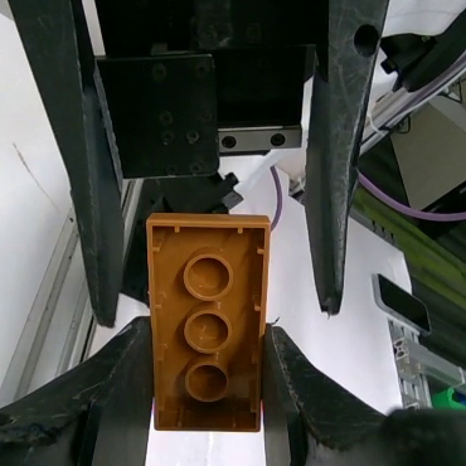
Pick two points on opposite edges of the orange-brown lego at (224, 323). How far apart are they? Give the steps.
Physical size ≈ 3.1 cm
Edges: (151, 323), (265, 323)
Size in pixels = 265 − 151 = 114 px
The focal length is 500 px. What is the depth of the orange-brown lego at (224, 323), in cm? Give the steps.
Distance from the camera = focal length × physical size / size in pixels = 500 × 3.1 / 114 = 13.6 cm
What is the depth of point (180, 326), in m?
0.137
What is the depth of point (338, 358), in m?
0.731
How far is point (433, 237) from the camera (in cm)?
354.4
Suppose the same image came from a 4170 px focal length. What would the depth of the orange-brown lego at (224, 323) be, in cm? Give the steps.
Distance from the camera = focal length × physical size / size in pixels = 4170 × 3.1 / 114 = 113.4 cm
